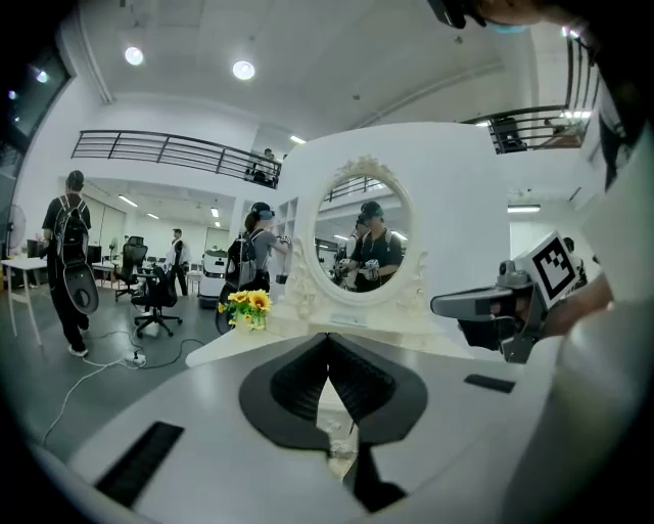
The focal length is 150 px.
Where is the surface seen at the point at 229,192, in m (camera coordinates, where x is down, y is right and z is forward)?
(-1.676, -2.368, 3.224)

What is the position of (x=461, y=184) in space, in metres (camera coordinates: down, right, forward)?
(-0.576, 1.007, 0.867)

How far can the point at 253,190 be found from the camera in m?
3.593

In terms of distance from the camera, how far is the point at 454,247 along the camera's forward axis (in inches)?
34.66

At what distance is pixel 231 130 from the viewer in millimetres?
3101

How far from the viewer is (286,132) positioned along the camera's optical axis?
4.159m

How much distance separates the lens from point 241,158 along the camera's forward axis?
3306mm

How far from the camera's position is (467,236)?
830 millimetres

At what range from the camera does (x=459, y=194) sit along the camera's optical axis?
2.880ft

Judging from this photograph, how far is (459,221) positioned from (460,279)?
0.407 metres

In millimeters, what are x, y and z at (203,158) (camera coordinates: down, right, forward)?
(-2545, -3014, 2771)

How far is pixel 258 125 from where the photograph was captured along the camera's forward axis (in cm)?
355.2

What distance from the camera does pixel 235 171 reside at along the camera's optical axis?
3289 mm

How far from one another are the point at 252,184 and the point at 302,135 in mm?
2776
